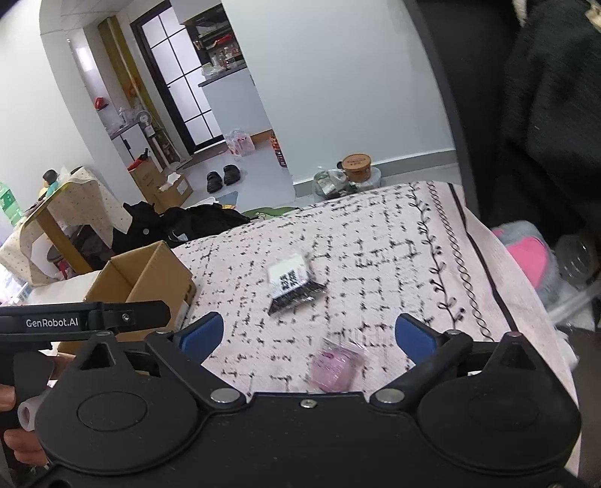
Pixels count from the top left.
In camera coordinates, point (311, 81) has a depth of 1099 mm.
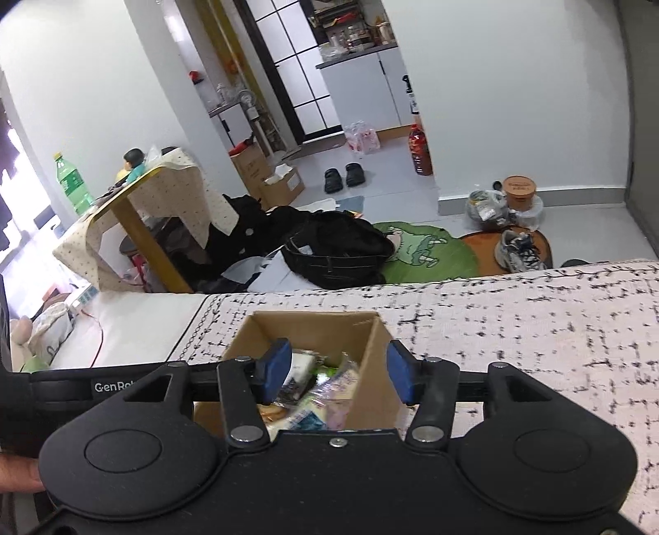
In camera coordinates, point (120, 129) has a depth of 1319 mm.
